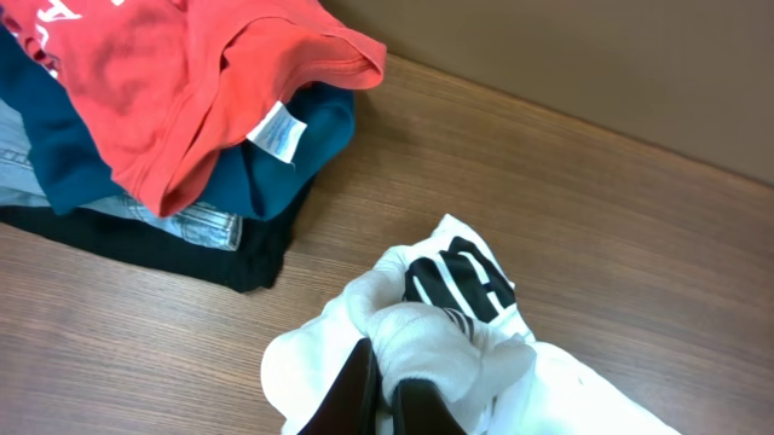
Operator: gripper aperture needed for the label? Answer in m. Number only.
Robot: 0.033
